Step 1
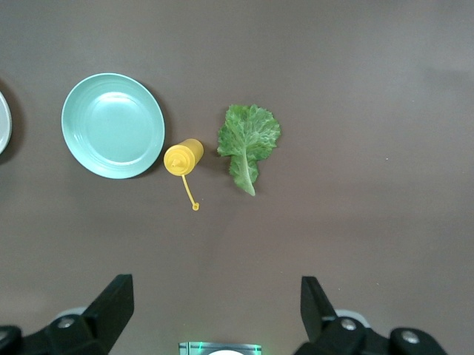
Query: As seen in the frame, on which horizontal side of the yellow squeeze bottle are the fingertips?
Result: right
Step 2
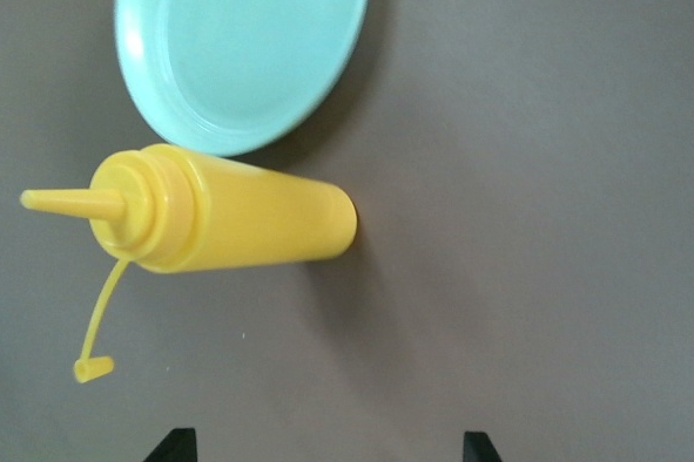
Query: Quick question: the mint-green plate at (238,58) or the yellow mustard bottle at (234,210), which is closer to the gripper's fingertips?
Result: yellow mustard bottle
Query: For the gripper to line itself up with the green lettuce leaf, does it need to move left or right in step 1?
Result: right
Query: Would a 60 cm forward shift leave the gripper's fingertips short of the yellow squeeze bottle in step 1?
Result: Nope
